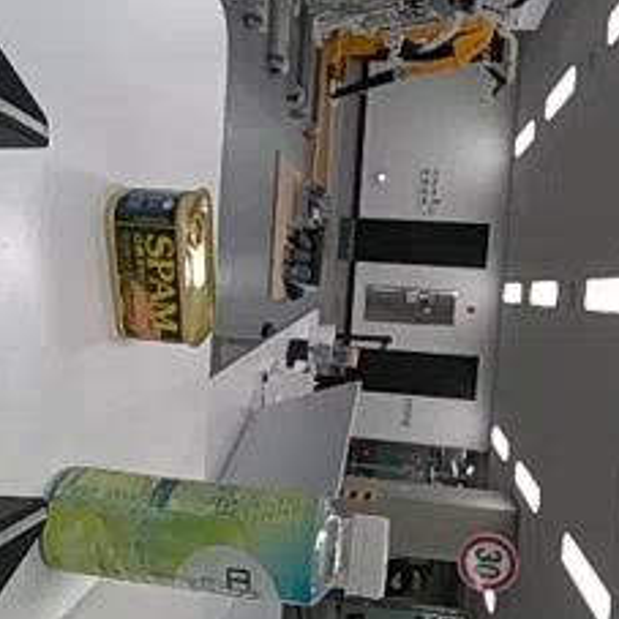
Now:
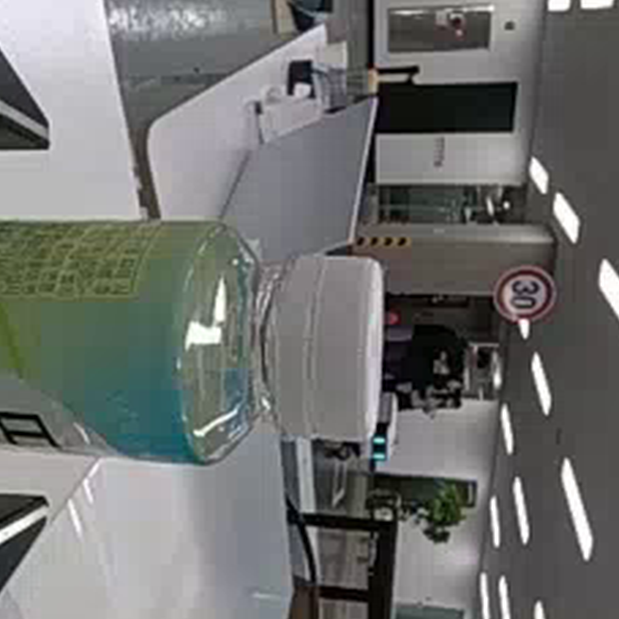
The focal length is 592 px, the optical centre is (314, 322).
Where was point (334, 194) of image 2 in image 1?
[324, 457]
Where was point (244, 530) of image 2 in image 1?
out of view
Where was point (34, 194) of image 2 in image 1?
[163, 454]
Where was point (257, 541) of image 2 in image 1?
out of view
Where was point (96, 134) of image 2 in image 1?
[195, 416]
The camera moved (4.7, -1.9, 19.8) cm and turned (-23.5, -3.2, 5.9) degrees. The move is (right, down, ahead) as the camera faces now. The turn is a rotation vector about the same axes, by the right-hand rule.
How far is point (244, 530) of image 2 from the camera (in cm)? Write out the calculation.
In image 1: out of view, so can't triangulate
Estimated depth: about 49.9 cm
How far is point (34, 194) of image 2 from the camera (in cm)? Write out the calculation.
In image 1: (163, 454)
Lens distortion: small
Corrected for the turn = (163, 454) rotated by (23.5, 3.2, -5.9) degrees = (201, 221)
Parallax in x = 201 - 34 = 167 px
Pixels from centre = 201 - 314 = -113 px
Depth = (focal length * move right - pixels from centre * move ahead) / parallax = (592 * 4.7 - (-113) * 19.8) / 167 = (2782.4 - (-2237.4)) / 167 = 5019.8 / 167 = 30.1 cm
